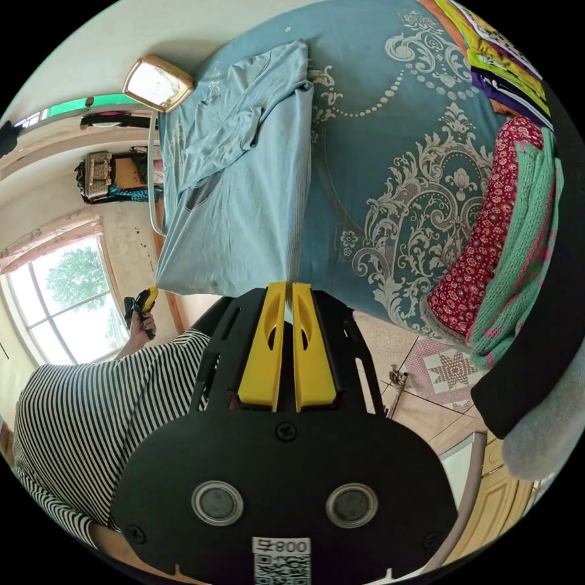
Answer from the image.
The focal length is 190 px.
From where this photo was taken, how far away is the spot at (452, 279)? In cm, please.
About 29.9 centimetres
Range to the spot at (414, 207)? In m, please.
About 0.367 metres
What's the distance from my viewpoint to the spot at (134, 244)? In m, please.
About 2.952 metres
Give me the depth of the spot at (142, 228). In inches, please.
About 117.7 inches
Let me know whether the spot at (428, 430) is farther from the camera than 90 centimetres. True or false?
True
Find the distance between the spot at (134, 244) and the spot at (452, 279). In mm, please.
About 4588 millimetres
